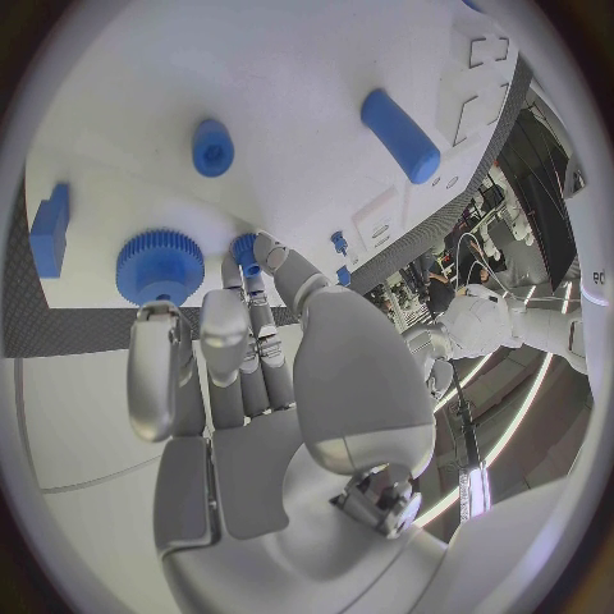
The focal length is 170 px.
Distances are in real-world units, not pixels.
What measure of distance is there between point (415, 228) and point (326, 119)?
1.044 ft

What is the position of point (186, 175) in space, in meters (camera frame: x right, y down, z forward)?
(-0.053, -0.049, 0.061)

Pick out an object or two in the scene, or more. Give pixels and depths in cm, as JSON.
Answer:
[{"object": "blue toothed plastic gear", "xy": [157, 264], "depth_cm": 8.1}]

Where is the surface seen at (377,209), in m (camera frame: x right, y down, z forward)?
(0.080, -0.081, 0.156)

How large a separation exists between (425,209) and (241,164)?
26.9 centimetres

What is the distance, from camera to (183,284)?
0.097m

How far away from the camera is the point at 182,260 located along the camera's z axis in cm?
9.3

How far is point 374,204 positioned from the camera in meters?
0.153

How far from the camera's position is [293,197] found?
4.31 inches

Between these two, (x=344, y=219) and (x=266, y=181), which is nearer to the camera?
(x=266, y=181)

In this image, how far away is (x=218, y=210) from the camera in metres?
0.091

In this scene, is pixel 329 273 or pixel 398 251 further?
pixel 398 251

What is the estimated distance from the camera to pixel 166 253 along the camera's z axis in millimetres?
82

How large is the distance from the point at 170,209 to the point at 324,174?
0.311 ft

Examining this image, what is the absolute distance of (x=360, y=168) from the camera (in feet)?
0.358

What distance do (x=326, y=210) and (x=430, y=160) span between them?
3.87 inches

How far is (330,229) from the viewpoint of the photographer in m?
0.170
